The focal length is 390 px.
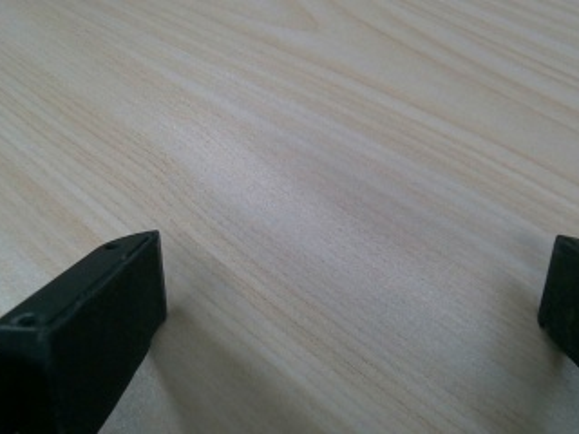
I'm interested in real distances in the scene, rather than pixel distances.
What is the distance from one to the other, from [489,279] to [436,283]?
1.4 centimetres

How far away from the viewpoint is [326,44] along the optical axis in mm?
141

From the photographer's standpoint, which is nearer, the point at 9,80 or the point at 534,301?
the point at 534,301

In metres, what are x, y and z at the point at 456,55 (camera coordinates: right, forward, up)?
(0.060, 0.136, 0.058)

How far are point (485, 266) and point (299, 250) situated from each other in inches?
1.94

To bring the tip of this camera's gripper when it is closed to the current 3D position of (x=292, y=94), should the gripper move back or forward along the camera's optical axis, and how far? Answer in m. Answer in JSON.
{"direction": "forward", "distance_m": 0.019}

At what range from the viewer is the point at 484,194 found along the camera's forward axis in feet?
0.36

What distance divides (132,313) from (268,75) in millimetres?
95

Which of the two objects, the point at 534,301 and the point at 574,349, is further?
the point at 534,301

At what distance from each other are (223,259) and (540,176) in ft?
0.31

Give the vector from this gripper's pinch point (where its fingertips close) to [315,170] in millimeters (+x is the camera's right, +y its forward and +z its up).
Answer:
(-8, 5, 20)

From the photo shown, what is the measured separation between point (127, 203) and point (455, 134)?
3.96 inches

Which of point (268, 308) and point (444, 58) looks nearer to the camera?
point (268, 308)

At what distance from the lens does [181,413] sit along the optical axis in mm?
89

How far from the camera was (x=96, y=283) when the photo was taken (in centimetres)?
6.2

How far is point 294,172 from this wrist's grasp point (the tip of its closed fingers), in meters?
0.03

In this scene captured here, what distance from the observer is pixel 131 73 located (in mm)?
139

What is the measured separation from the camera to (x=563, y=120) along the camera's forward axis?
0.396ft

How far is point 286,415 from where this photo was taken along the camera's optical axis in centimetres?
8.8

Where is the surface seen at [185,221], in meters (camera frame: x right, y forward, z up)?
(-0.029, 0.111, -0.001)

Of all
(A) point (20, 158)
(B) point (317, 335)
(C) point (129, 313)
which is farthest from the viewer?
(A) point (20, 158)

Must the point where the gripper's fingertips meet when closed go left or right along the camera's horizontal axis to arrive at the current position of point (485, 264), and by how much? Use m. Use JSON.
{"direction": "right", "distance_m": 0.036}

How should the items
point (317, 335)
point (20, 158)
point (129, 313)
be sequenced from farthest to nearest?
point (20, 158) → point (317, 335) → point (129, 313)

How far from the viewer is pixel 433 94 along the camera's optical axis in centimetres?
12.8

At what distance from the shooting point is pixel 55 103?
134 millimetres

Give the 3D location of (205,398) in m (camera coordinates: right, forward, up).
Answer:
(-0.019, 0.090, -0.041)

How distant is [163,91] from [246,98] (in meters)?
0.03
